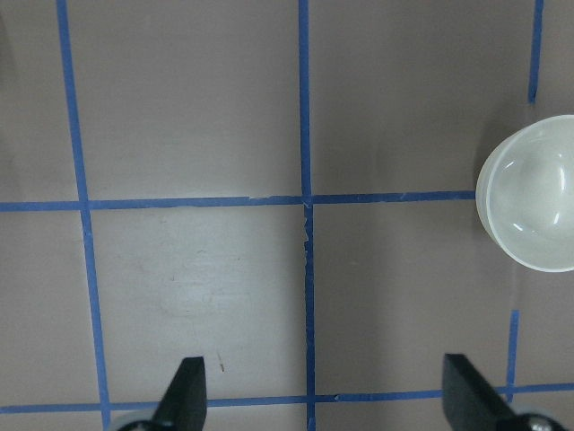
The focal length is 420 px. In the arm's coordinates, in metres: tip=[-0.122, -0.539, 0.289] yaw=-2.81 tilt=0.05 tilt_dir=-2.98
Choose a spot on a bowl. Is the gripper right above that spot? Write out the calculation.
Bowl: at (525, 186)
Where the gripper would land: (289, 236)
Offset right in the picture ≈ 0.263 m
Offset up in the picture ≈ 0.050 m
Picture right, in the arm's axes = (cos(yaw), sin(yaw)) = (cos(-2.81), sin(-2.81)) = (-0.946, -0.326)
Picture up, in the arm's axes = (-sin(yaw), cos(yaw)) = (0.326, -0.946)
Move = offset right × picture right + offset up × picture up = 0.263 × (-0.946, -0.326) + 0.050 × (0.326, -0.946) = (-0.232, -0.133) m
Target = tip + move = (-0.122, -0.539) + (-0.232, -0.133) = (-0.354, -0.672) m
Length of the move = √((-0.232)² + (-0.133)²) = 0.267 m
Lined up (within 0.02 m)? 0.267 ≥ 0.02, so no
